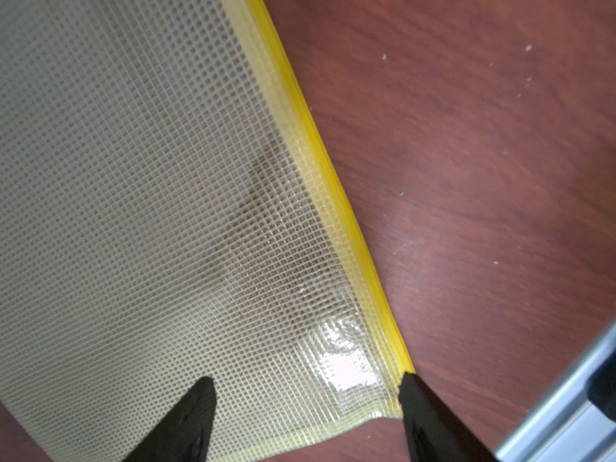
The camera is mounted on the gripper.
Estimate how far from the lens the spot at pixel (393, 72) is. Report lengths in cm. The distance from the camera to the spot at pixel (393, 72) is 10.3 cm.
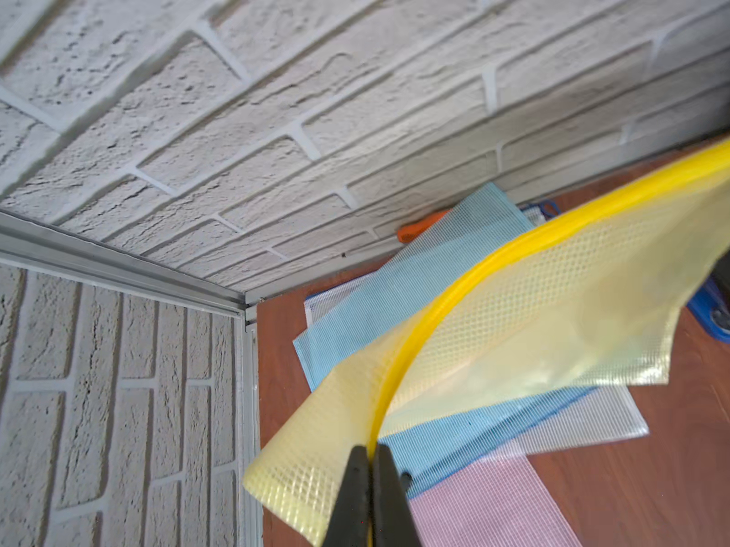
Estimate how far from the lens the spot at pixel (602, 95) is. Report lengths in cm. The distance from the camera to the spot at pixel (602, 95) is 28.9 cm.
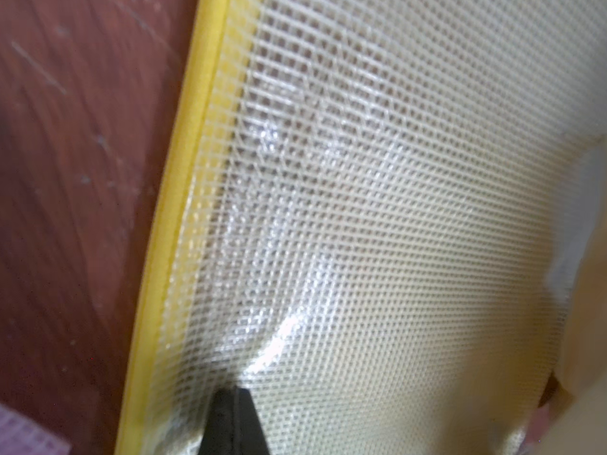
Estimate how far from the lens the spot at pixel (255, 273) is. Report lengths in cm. The distance from the camera to the spot at pixel (255, 273) is 8.2 cm.
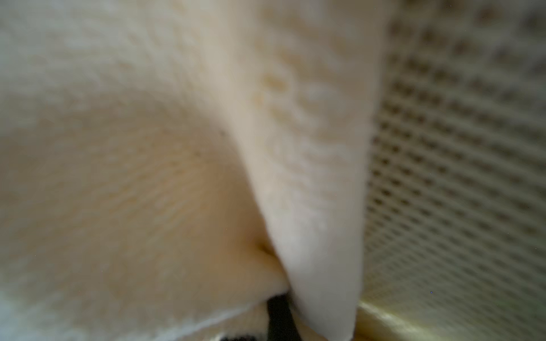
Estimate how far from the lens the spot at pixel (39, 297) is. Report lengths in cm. The distance from the camera to the spot at pixel (39, 297) is 6.0 cm.
